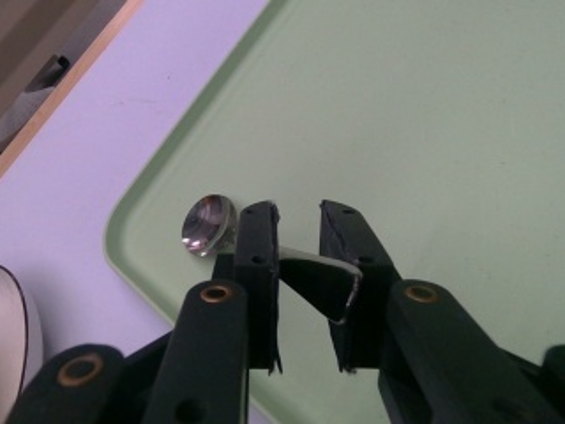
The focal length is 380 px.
Operator: Judging from the image, how far is the green tray at [449, 133] from the metal spoon at [209, 223] in metres?
Robot: Roughly 0.128 m
Operator: Say how far point [67, 267] is from point [375, 359]. In metres, please.
Robot: Roughly 0.242 m
Operator: how far behind point [235, 391], depth-wise, is point [269, 269] in metres?
Robot: Roughly 0.028 m
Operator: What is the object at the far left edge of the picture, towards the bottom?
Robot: It's a white, rounded object with a dark rim, only partly in view.
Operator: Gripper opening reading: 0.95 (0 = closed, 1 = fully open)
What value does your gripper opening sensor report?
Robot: 0.95
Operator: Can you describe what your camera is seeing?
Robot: Black gripper fingers are over a shiny metal spoon on a pale green tray, which rests on a light purple surface.
Operator: Which one is closer up, the metal spoon at [209, 223] or point [477, 391]?
Robot: Point [477, 391]
